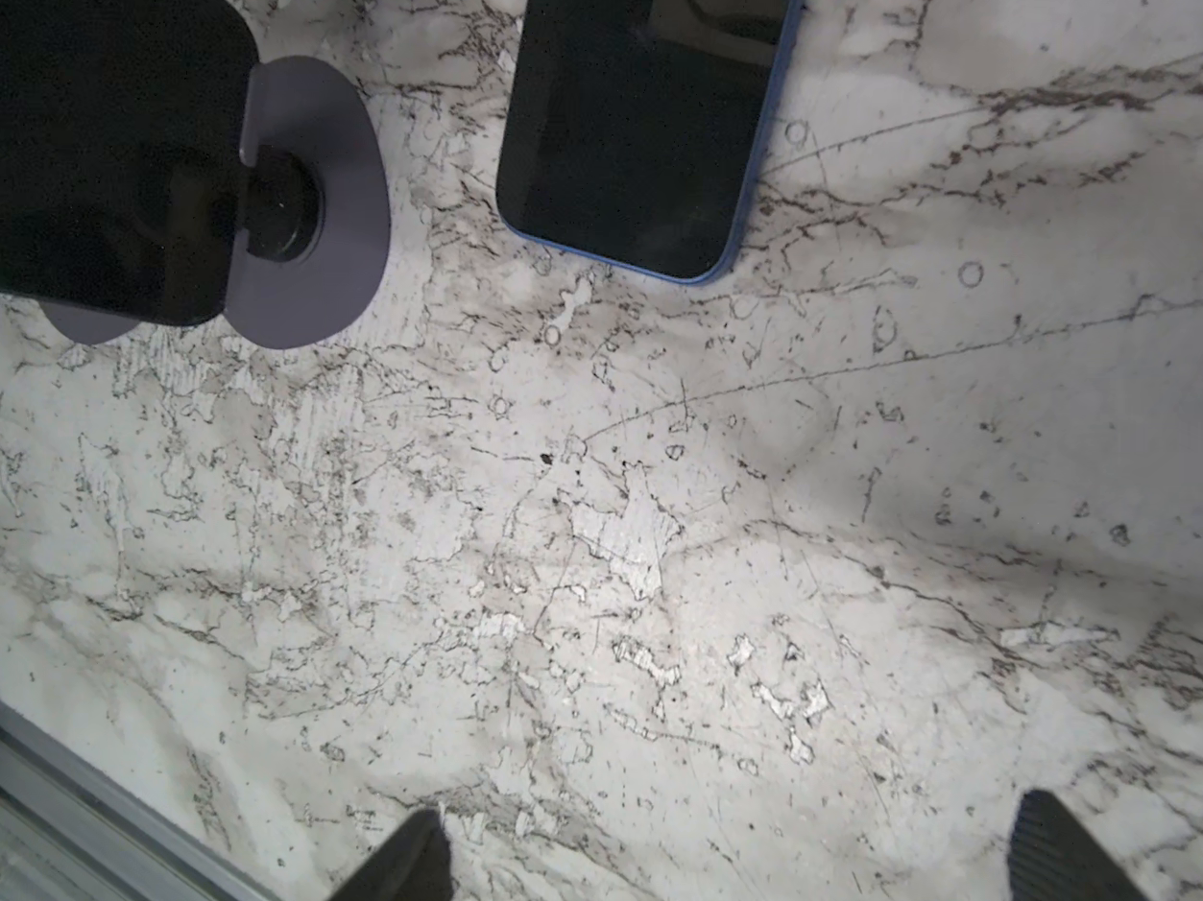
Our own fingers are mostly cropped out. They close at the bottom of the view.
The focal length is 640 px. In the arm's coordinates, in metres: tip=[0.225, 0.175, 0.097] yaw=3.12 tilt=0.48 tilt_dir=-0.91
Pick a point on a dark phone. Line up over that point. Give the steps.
Dark phone: pixel (23, 76)
Where the gripper would land: (783, 649)
Error right in the picture: about -0.146 m
Error up in the picture: about 0.124 m
Picture right, in the arm's axes = (cos(yaw), sin(yaw)) = (cos(3.12), sin(3.12)) = (-1.000, 0.022)
Picture up, in the arm's axes = (-sin(yaw), cos(yaw)) = (-0.022, -1.000)
Move = error right * picture right + error up * picture up = -0.146 * (-1.000, 0.022) + 0.124 * (-0.022, -1.000) = (0.143, -0.127) m
Target = tip + move = (0.225, 0.175) + (0.143, -0.127) = (0.368, 0.048) m
Distance to move = sqrt(0.143^2 + (-0.127)^2) = 0.191 m
Lined up before the move (within 0.02 m)? 0.191 >= 0.02, so no
